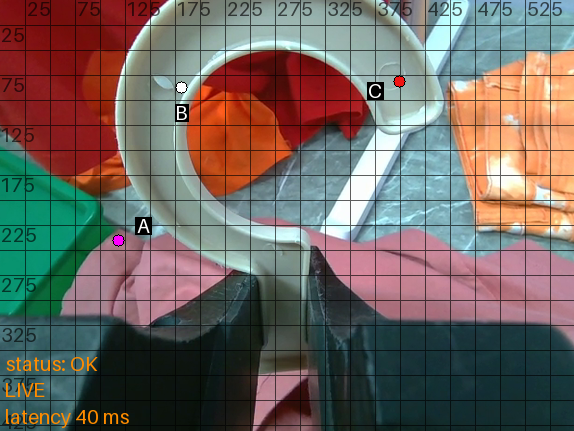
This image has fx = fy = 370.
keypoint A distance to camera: 37 centimetres
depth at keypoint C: 9 centimetres
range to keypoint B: 9 centimetres
